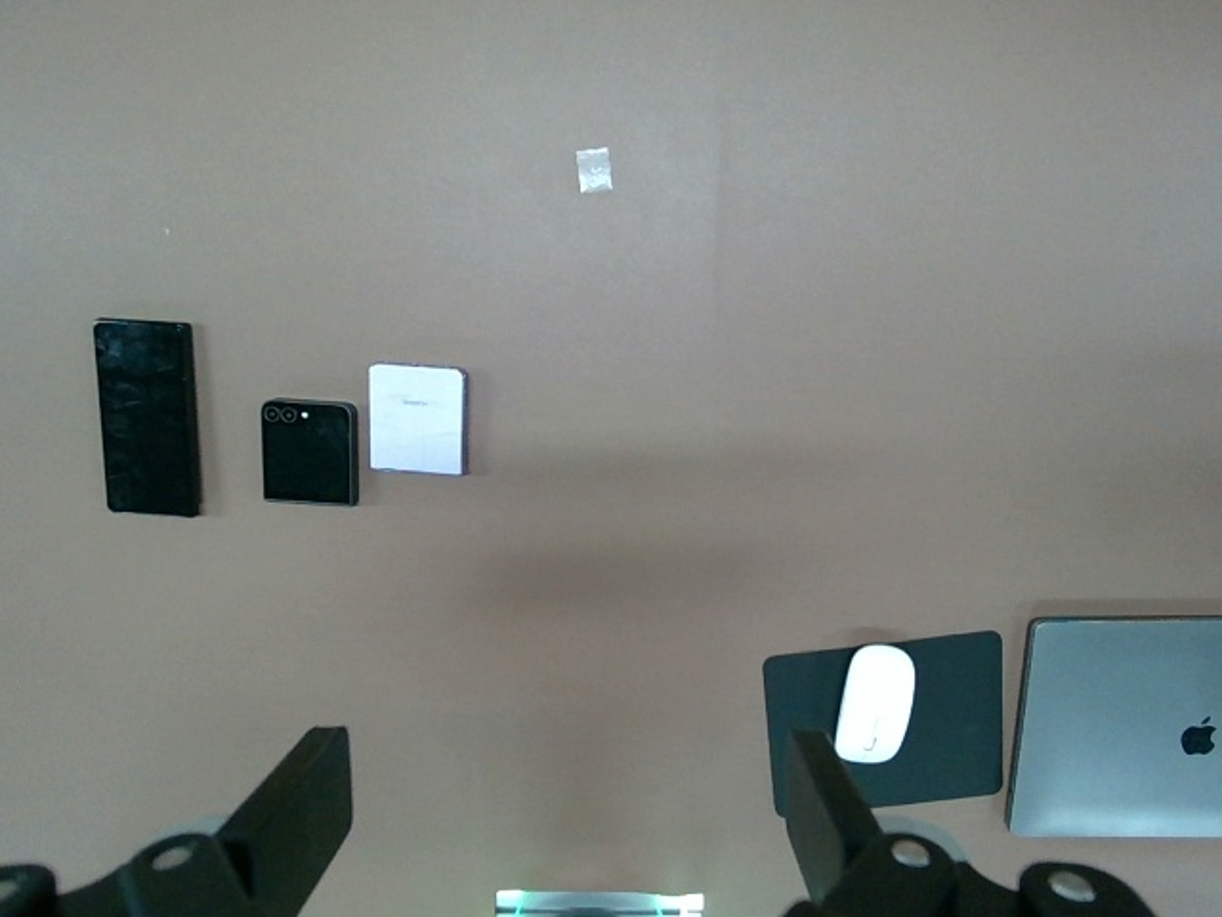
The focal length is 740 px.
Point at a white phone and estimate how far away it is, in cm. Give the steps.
Position in the image: (417, 402)
Endpoints: (418, 365), (418, 470)
Apparent size = 470 - 365 = 105 px
Actual size ≈ 8.4 cm
Depth = focal length × actual size / apparent size = 740 × 8.4 / 105 = 59.2 cm
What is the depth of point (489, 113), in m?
0.54
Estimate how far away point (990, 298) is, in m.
0.57
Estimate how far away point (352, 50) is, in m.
0.53
